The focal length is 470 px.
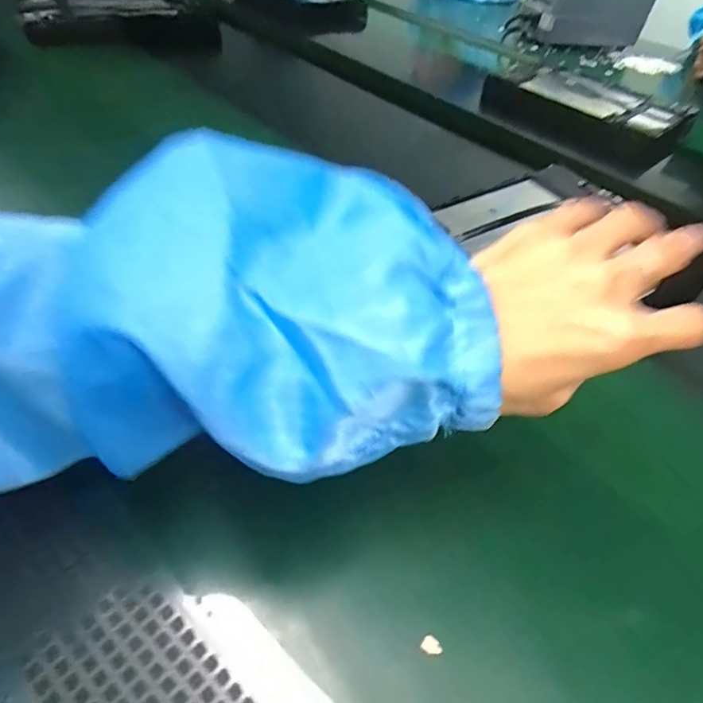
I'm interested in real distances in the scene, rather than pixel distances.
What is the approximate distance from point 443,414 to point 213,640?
0.443ft

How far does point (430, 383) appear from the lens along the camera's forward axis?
0.145m

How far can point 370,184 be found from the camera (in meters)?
0.169

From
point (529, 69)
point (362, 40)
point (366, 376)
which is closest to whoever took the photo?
point (366, 376)

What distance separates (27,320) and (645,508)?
2.934 feet

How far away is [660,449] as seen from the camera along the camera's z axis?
0.774 meters

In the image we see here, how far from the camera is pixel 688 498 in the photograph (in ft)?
2.442

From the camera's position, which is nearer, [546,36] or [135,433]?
[135,433]

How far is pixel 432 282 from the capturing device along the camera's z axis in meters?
0.147

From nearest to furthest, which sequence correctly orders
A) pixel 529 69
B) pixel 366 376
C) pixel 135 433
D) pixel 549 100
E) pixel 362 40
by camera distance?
pixel 366 376 → pixel 135 433 → pixel 549 100 → pixel 529 69 → pixel 362 40

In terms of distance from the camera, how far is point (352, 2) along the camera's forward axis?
922 mm

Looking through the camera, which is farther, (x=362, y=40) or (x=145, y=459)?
(x=362, y=40)

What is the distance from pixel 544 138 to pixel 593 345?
55.0 cm

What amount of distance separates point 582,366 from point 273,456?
10.3 centimetres

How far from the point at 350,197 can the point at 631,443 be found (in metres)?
0.815

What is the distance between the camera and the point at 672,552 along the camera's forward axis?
732mm

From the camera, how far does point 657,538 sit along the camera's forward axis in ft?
2.450

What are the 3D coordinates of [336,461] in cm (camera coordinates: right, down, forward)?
(-0.4, 3.6, 16.1)

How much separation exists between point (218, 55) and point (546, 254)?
862 mm

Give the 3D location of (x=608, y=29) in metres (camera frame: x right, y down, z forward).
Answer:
(0.479, -0.599, 0.820)

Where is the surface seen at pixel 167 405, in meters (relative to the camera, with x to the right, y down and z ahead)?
(-0.061, 0.018, 0.166)

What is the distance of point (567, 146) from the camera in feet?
1.866

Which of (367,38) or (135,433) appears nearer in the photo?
(135,433)
